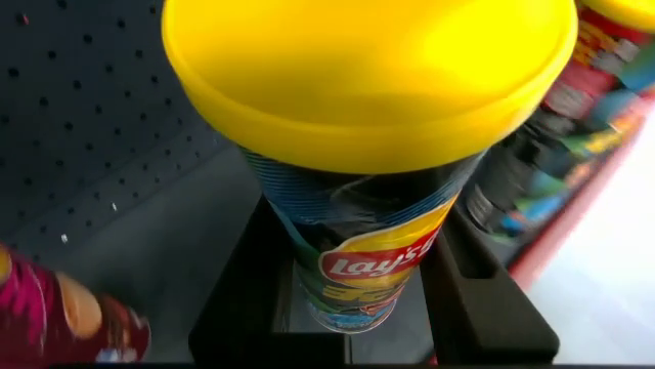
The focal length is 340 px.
What's the camera's distance to the point at (598,101)? Roughly is fine. Answer: approximately 17 cm
I'd like the distance from the camera to the point at (485,196). Roughly is fine. Answer: approximately 27 cm
depth from camera for the point at (207,197)
Roughly is fine. Answer: approximately 35 cm
